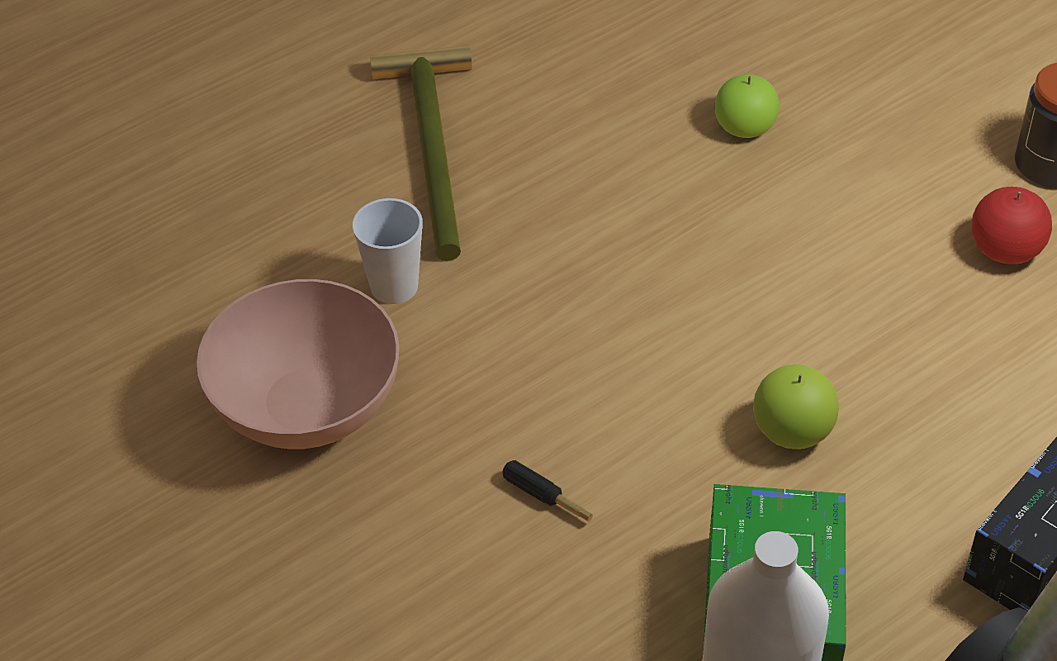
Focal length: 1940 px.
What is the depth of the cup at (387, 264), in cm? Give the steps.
Actual size ≈ 10.4 cm
Edge pixels: (387, 198), (387, 303)
Apparent size = 303 - 198 = 105 px
Depth = focal length * actual size / apparent size = 1940 * 10.4 / 105 = 192.2 cm
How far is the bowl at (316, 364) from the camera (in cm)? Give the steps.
Actual size ≈ 18.6 cm
Edge pixels: (196, 364), (397, 364)
Apparent size = 397 - 196 = 201 px
Depth = focal length * actual size / apparent size = 1940 * 18.6 / 201 = 179.5 cm
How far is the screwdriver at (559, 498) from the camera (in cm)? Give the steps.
Actual size ≈ 9.4 cm
Edge pixels: (505, 466), (591, 518)
Apparent size = sqrt((591 - 505)^2 + (518 - 466)^2) = 100 px
Depth = focal length * actual size / apparent size = 1940 * 9.4 / 100 = 182.4 cm
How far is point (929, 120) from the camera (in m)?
2.084
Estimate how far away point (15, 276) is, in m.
1.960
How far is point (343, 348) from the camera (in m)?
1.869
